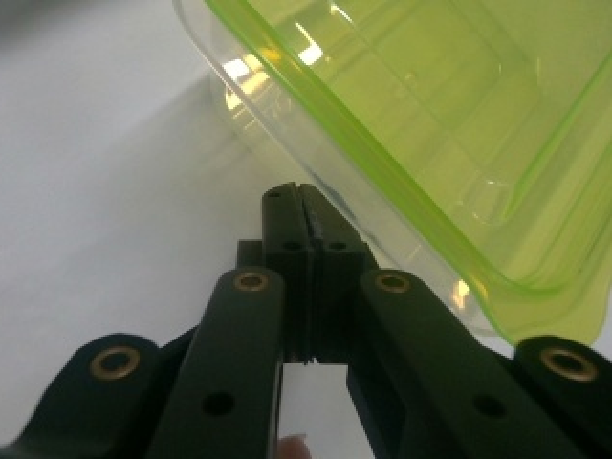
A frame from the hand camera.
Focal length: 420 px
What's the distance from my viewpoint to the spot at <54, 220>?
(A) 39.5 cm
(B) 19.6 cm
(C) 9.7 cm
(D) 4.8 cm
C
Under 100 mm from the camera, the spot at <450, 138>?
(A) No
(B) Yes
A
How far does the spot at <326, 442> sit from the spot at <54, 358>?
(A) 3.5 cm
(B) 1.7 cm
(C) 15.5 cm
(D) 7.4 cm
D
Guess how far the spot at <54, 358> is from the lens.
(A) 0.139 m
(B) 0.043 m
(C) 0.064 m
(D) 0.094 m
D
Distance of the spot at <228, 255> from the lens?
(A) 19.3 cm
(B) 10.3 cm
B
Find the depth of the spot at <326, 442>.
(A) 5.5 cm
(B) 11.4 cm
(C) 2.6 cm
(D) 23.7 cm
B
